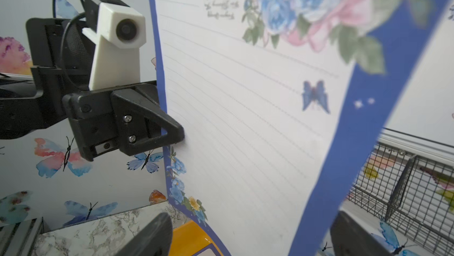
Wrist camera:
Prompt: Before approaching the blue-bordered lined stationery sheet near <289, 44>, how far must I move horizontally and vertically to be lined up?
Response: 1.7 cm to the right / 8.0 cm up

Prompt: how far in front of the tool tip is the blue-bordered lined stationery sheet near <289, 44>, along the approach
Response: 2.0 cm

